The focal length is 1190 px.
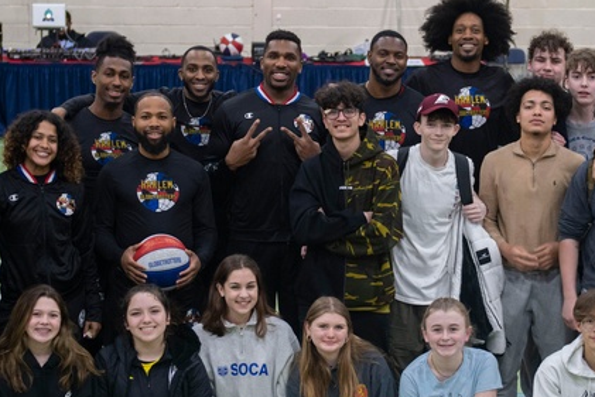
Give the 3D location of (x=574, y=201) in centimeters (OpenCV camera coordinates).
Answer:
(126, 1, 539)

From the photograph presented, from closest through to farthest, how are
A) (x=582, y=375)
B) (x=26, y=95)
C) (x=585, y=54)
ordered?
(x=582, y=375), (x=585, y=54), (x=26, y=95)

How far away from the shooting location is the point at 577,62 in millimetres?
6004

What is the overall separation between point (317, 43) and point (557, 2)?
3.31 m

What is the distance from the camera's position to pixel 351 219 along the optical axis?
5.42 m

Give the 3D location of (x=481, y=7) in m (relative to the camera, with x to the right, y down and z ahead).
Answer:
(1.01, -1.05, 6.58)

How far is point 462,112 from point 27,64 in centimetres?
893

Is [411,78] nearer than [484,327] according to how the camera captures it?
No

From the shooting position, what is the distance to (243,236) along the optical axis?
611cm

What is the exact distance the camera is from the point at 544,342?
5.64 m

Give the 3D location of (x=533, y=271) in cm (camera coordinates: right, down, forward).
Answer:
(112, 35, 562)

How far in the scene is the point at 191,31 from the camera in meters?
16.3

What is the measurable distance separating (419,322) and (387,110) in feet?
3.93

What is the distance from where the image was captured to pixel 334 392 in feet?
16.9

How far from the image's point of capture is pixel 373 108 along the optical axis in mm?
6290

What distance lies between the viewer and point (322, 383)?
5.12 m

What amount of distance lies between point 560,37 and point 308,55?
9.49 metres

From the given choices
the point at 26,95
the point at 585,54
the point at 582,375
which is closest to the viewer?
the point at 582,375

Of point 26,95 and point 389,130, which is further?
point 26,95

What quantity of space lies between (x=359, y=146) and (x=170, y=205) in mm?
931

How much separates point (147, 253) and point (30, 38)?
37.5ft

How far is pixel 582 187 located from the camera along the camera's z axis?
212 inches

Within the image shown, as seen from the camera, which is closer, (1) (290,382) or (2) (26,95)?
(1) (290,382)
